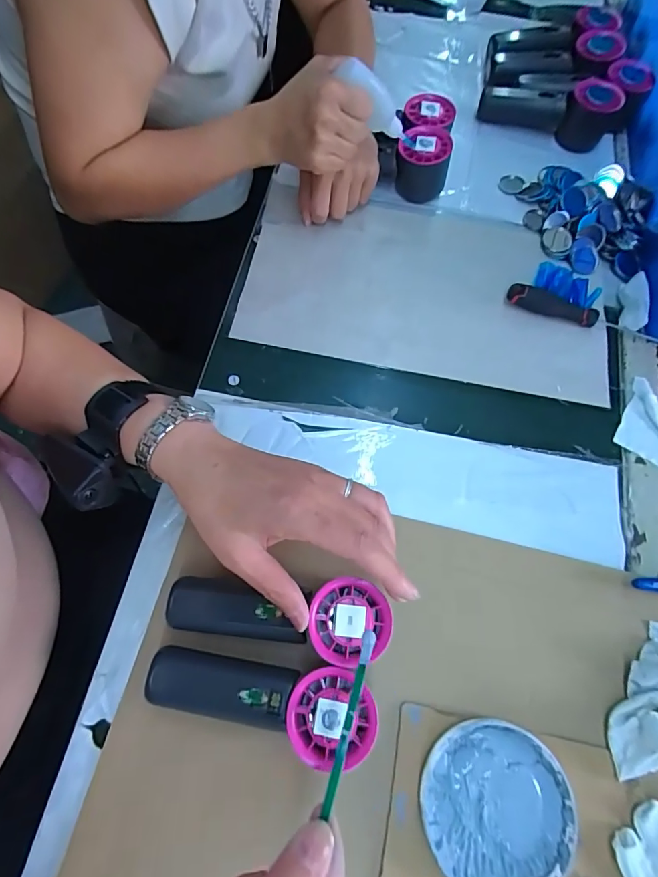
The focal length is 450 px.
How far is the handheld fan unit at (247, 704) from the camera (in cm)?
30.4
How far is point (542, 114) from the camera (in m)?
0.52
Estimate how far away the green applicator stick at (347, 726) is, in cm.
22.8
